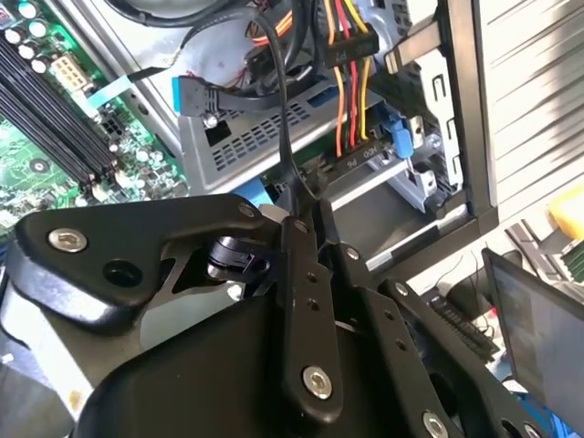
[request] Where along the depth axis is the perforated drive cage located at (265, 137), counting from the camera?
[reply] 196 mm
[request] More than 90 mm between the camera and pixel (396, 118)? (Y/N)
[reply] Y
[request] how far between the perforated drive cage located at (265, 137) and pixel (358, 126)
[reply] 56 mm
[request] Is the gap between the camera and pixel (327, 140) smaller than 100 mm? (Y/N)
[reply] N
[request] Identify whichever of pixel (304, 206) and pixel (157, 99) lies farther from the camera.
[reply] pixel (157, 99)
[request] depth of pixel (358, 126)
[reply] 161 mm
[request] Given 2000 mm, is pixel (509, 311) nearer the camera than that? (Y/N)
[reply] Y
